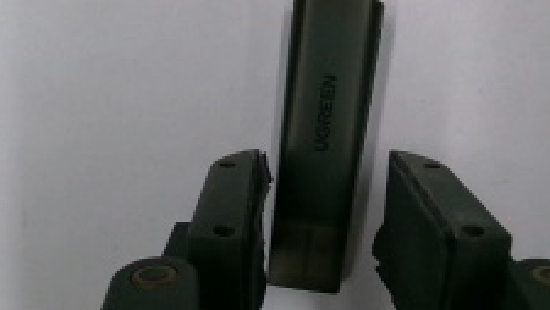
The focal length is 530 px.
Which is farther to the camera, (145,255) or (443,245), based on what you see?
(145,255)

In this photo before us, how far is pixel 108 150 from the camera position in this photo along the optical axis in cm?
12.3

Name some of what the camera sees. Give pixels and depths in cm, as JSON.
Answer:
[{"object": "dark adapter", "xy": [326, 142], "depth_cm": 10.8}]

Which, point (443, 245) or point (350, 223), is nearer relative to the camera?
point (443, 245)

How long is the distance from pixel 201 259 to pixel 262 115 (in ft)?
0.17

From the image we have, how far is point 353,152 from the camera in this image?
0.11 m

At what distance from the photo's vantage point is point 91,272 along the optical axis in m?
0.12

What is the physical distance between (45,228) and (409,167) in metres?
0.09

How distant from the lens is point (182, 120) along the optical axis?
121mm

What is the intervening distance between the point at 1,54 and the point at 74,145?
2.7cm

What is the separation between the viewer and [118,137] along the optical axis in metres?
0.12

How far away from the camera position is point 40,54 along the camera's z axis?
12.4 centimetres

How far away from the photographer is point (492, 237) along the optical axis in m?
0.07

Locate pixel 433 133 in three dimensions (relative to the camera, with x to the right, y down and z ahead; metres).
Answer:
(0.035, -0.005, 0.116)

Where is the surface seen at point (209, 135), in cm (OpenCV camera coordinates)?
(-1.5, -0.4, 12.1)

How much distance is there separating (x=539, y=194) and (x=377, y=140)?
3.7 centimetres

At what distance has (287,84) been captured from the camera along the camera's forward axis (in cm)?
11.1

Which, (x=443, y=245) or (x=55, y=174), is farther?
(x=55, y=174)
